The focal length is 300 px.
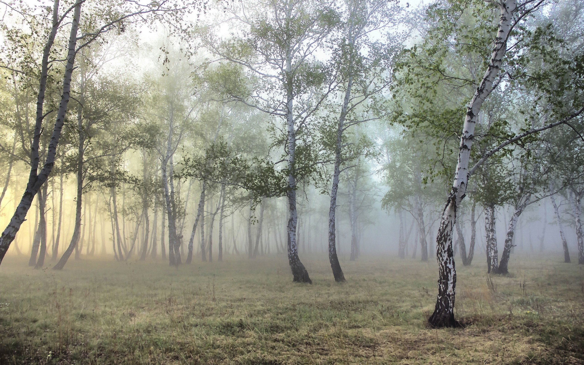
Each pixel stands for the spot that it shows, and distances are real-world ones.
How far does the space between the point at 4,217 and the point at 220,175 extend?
45.3 meters

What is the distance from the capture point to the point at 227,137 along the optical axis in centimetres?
3120

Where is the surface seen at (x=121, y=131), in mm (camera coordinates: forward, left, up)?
(21109, 12183, 3670)

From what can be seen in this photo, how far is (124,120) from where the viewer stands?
19.7 meters

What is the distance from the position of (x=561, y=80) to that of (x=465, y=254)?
17.4m

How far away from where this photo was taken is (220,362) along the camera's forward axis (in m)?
4.66

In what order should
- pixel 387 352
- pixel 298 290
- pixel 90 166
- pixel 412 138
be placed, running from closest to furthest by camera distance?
pixel 387 352 → pixel 298 290 → pixel 90 166 → pixel 412 138

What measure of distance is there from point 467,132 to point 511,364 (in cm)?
447

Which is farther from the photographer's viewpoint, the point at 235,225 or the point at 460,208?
the point at 235,225

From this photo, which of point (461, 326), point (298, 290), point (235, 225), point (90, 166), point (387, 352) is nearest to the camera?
point (387, 352)

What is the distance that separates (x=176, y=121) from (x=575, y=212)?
3011 centimetres

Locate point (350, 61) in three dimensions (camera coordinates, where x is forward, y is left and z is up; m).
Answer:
(14.29, -2.82, 5.87)

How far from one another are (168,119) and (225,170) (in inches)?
512

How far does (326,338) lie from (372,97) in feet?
39.9

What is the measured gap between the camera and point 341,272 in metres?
14.5

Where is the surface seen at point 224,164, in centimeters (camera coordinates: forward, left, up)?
(1299, 295, 81)

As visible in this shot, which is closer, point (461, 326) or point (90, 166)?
point (461, 326)

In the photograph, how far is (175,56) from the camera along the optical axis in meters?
24.8

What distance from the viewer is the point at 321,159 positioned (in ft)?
49.3

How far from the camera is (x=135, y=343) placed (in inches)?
211

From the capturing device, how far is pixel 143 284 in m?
13.0

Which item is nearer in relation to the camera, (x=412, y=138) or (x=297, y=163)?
(x=297, y=163)

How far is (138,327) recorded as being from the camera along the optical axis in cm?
619
